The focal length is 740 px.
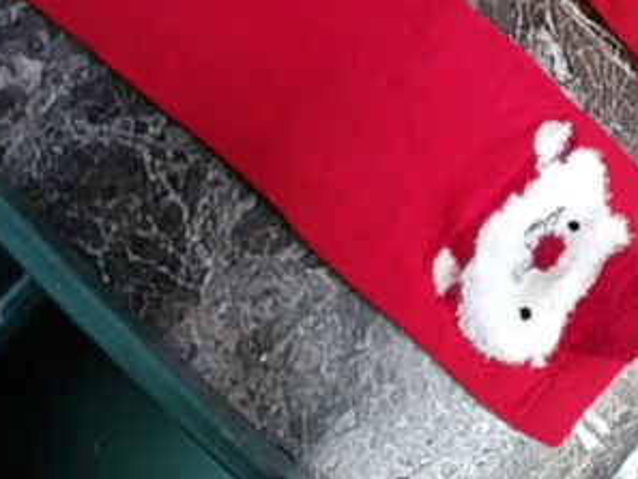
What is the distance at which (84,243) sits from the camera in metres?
0.186

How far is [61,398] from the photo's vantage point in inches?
7.20

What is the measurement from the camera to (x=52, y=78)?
0.185 meters

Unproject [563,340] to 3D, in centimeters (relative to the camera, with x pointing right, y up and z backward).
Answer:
(6.7, -2.8, -19.3)

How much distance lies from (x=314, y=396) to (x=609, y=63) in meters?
0.127

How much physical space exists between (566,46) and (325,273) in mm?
96

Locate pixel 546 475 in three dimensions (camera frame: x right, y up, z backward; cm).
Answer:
(6.7, -6.8, -20.2)

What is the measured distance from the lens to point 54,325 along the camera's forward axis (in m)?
0.183

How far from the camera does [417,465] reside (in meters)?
0.197

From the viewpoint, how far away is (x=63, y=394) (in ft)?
0.601

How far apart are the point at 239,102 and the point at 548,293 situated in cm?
9.5

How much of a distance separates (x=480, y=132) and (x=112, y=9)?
103mm

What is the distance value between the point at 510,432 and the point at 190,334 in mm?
93

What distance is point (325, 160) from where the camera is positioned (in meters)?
0.188

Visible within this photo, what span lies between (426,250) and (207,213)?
58 millimetres

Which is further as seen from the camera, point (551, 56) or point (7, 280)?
point (551, 56)

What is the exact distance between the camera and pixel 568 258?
19.2 centimetres

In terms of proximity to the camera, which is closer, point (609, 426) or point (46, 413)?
point (46, 413)

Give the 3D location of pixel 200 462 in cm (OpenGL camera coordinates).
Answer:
(-2.9, -5.9, -18.7)

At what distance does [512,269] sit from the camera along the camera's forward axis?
0.193 m
